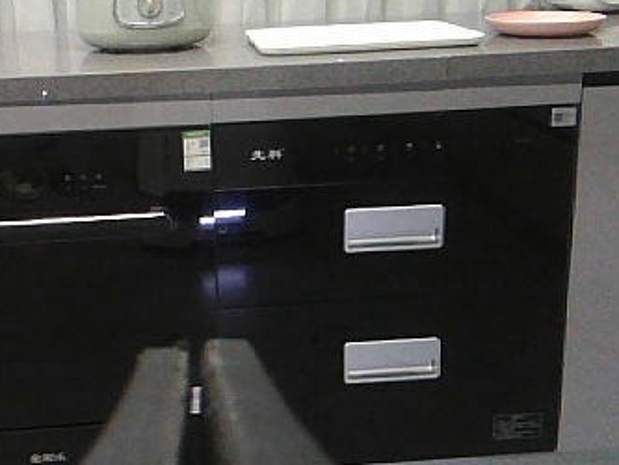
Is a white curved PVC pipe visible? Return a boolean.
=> False
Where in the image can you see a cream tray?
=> (367,36)
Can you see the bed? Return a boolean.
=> False
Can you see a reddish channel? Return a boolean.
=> False
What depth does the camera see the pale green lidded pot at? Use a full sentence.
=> The depth at the pale green lidded pot is 148cm.
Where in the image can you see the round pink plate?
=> (543,25)
